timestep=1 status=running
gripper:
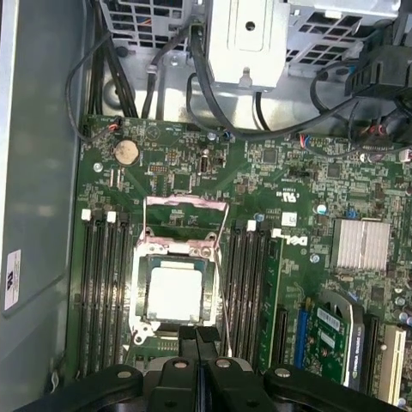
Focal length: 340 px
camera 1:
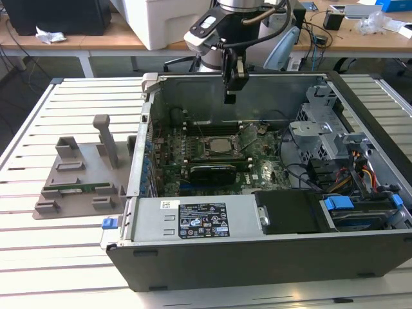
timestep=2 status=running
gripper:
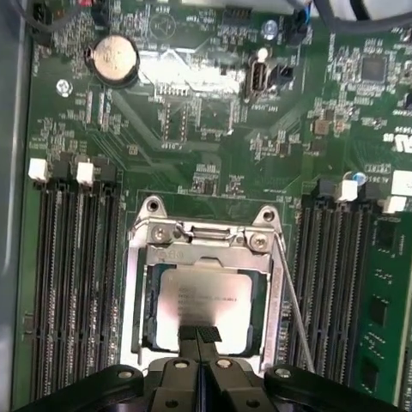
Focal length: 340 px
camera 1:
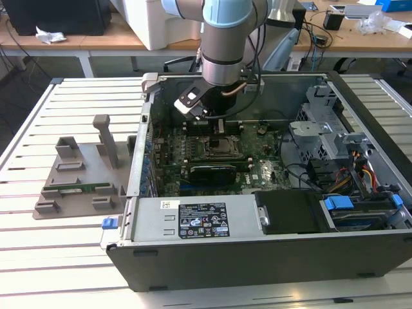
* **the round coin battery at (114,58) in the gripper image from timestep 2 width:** 2.4 cm
